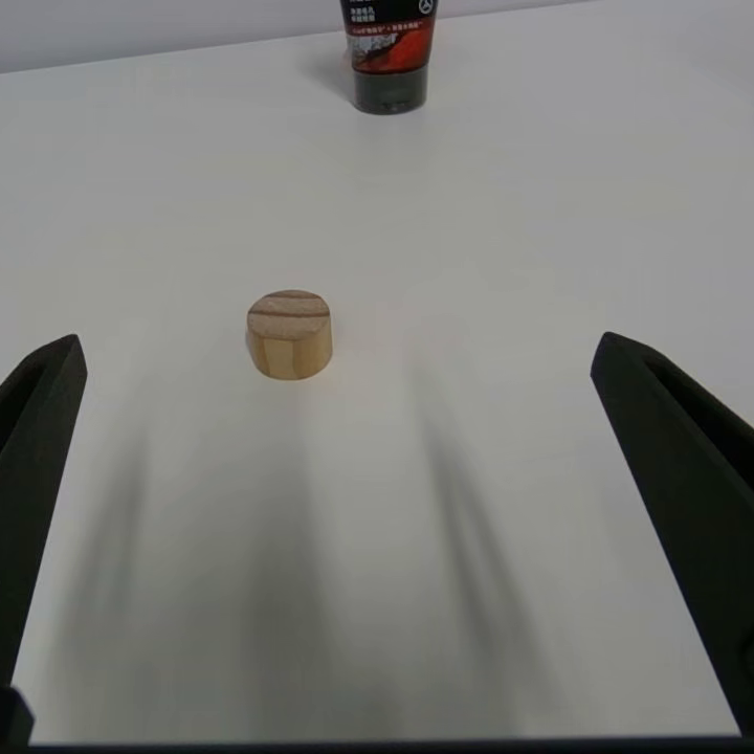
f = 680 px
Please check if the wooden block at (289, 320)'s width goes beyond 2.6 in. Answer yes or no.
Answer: No
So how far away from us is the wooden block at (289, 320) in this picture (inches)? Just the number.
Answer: 10.0
